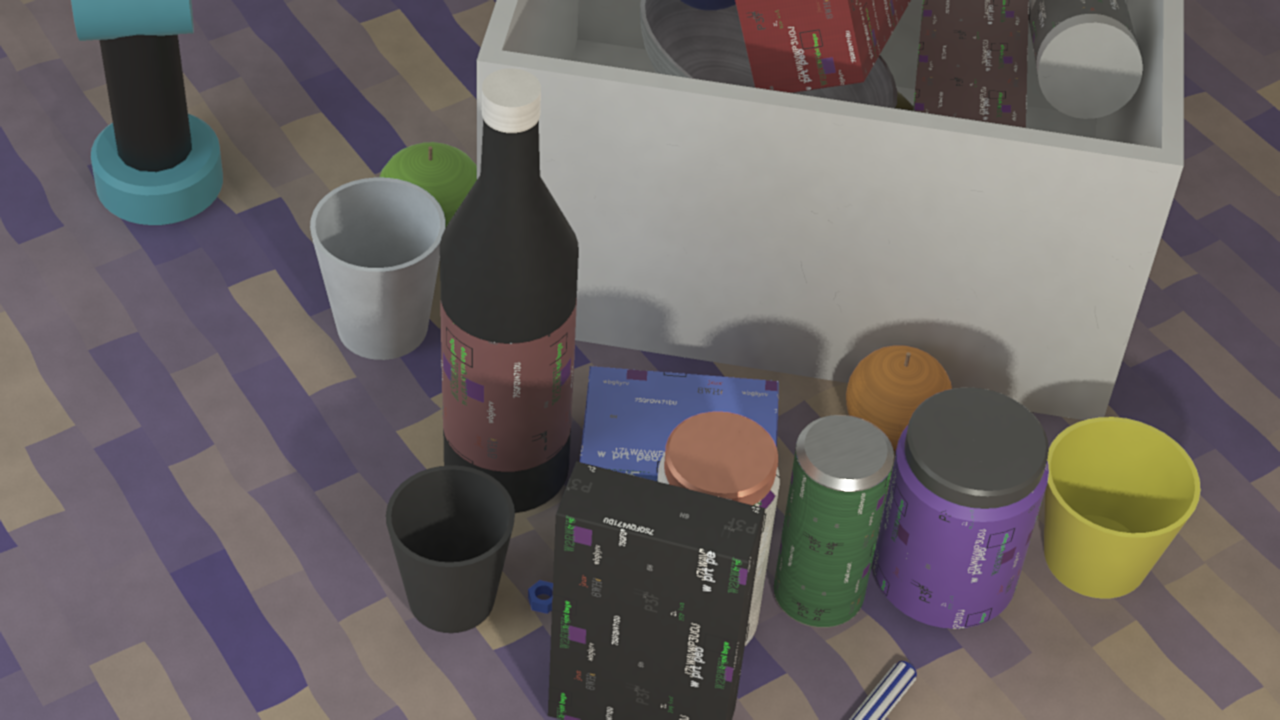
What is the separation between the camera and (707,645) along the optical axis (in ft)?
3.790

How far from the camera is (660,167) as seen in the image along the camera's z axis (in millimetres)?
1314

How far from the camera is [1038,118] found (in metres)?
1.597

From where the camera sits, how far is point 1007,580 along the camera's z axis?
127.5 cm

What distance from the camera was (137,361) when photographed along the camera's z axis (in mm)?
1404

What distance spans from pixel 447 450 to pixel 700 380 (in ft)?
0.517

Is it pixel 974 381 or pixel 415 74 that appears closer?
pixel 974 381

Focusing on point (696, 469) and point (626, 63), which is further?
point (626, 63)

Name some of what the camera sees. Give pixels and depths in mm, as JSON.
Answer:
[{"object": "bottle", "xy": [509, 308], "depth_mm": 1207}, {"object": "nut", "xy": [540, 590], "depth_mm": 1297}]

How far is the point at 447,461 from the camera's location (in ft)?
4.388

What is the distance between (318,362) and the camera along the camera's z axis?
141.1cm

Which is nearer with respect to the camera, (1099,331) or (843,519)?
(843,519)

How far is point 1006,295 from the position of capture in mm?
1344

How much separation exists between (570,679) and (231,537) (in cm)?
23.7

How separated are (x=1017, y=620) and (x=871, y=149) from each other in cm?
28.6

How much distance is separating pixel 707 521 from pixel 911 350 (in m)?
0.299

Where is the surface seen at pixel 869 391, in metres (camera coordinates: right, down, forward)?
(0.138, 0.019, 1.353)

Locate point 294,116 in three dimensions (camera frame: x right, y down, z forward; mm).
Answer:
(-240, -169, 1562)
